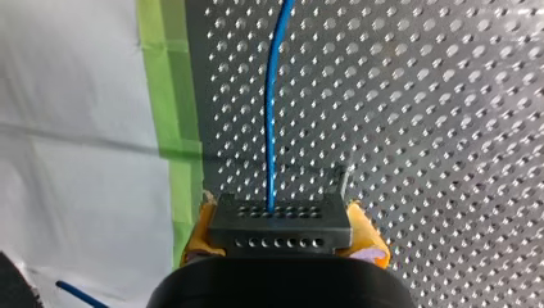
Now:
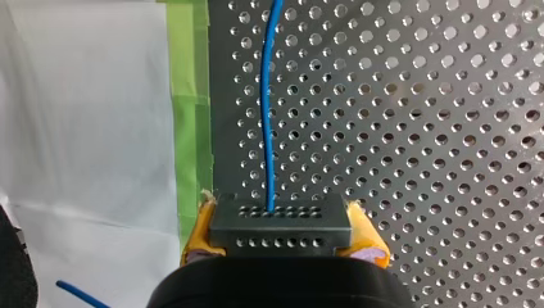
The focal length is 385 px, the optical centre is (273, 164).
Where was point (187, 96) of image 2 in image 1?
[185, 224]
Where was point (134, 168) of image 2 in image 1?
[138, 264]
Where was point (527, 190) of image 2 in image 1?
out of view
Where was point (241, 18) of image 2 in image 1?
[229, 180]
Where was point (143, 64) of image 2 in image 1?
[148, 196]
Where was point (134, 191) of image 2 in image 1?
[138, 280]
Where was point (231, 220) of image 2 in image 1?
on the gripper
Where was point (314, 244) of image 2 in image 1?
moved
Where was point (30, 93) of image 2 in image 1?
[47, 196]
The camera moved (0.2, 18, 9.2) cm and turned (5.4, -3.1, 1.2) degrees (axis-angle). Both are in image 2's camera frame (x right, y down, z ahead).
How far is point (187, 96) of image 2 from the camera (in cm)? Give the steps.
In image 1: (185, 224)
Lens distortion: small
Corrected for the turn = (185, 224) rotated by (-5.4, 3.1, -1.2) degrees = (207, 263)
Disparity in y = 263 - 96 = 167 px
Pixels from centre = 263 - 164 = 99 px
Depth = (focal length * move down - pixels from centre * move ahead) / disparity = (385 * 18 - 99 * 9.2) / 167 = (6930 - 910.8) / 167 = 6019.2 / 167 = 36.0 cm
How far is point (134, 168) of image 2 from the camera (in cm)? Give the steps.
In image 1: (138, 264)
Lens distortion: small
Corrected for the turn = (138, 264) rotated by (-5.4, 3.1, -1.2) degrees = (160, 304)
Disparity in y = 304 - 168 = 136 px
Pixels from centre = 304 - 164 = 140 px
Depth = (focal length * move down - pixels from centre * move ahead) / disparity = (385 * 18 - 140 * 9.2) / 136 = (6930 - 1288) / 136 = 5642 / 136 = 41.5 cm
